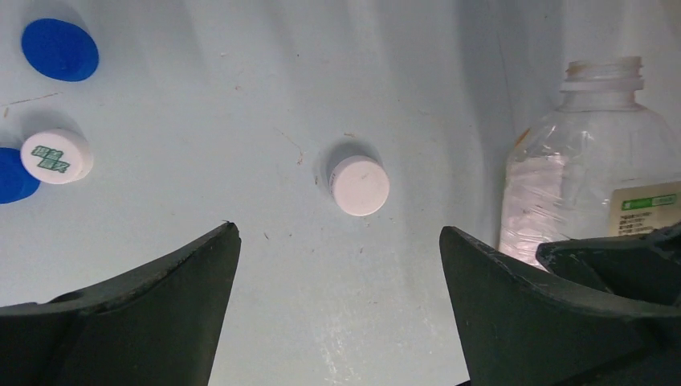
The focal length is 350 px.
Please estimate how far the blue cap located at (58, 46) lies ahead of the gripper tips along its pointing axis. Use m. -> 0.090
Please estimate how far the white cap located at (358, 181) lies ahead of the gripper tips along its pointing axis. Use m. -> 0.070
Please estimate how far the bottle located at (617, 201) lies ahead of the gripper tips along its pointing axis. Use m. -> 0.032
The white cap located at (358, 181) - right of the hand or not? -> Yes.
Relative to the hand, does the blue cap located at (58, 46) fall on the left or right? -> left
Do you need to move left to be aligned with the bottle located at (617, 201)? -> No.
